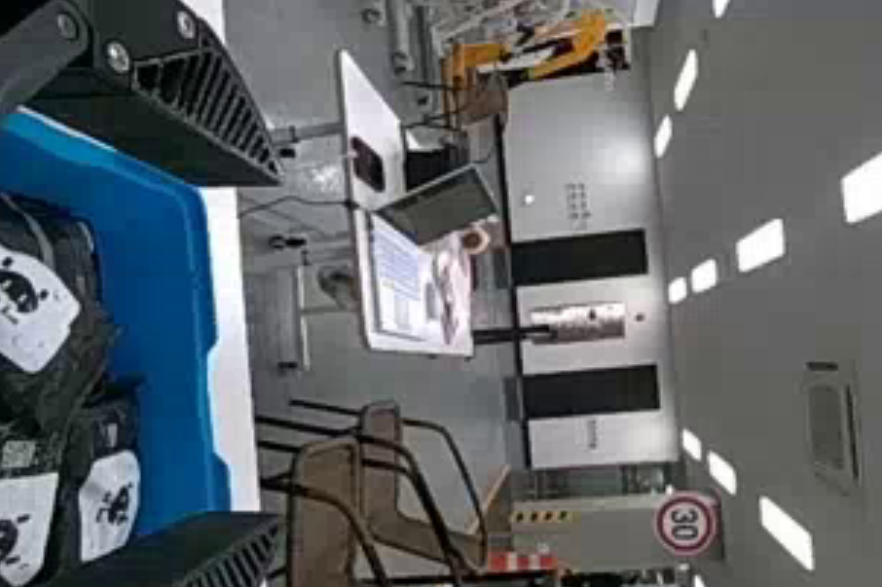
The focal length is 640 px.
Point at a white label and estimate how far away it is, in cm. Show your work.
Location: (109, 489)
Edges: (80, 505), (135, 505)
Apparent span = 135 − 80 = 55 px
True span ≈ 3.7 cm
Depth = focal length × true span / apparent span = 640 × 3.7 / 55 = 43.1 cm
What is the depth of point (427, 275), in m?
1.709
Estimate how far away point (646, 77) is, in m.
7.545
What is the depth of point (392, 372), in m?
3.879
